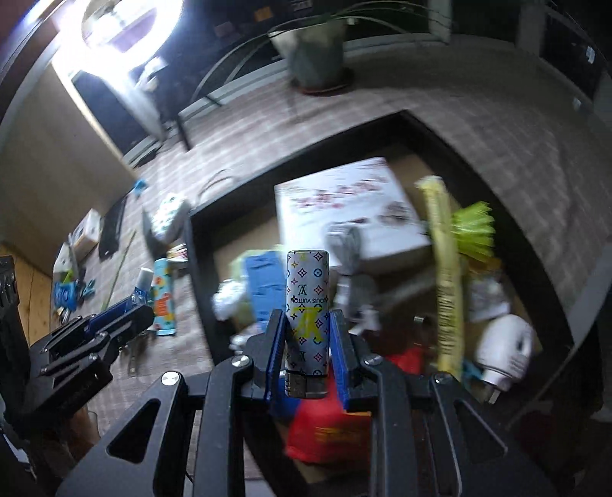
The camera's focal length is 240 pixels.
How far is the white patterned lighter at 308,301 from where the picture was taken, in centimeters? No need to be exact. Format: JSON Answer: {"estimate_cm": 11}
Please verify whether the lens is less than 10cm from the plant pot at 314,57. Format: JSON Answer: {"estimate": false}
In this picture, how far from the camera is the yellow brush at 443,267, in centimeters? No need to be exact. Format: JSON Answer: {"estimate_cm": 19}
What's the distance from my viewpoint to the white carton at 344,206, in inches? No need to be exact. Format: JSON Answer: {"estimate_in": 9}
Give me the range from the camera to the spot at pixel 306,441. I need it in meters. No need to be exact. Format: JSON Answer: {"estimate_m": 0.15}
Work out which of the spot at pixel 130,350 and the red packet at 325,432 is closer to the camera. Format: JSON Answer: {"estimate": "red packet at 325,432"}
